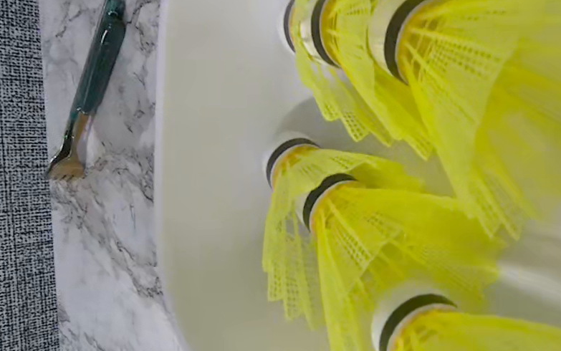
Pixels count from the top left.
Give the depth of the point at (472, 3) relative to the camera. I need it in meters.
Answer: I'd estimate 0.111 m.
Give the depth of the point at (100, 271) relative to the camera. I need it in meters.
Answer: I'd estimate 0.463 m.
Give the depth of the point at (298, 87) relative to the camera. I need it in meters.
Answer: I'd estimate 0.227 m.
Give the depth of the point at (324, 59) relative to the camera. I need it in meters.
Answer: I'd estimate 0.170 m.
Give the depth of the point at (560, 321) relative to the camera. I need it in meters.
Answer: I'd estimate 0.132 m.
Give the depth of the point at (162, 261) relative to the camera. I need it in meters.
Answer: I'd estimate 0.220 m.
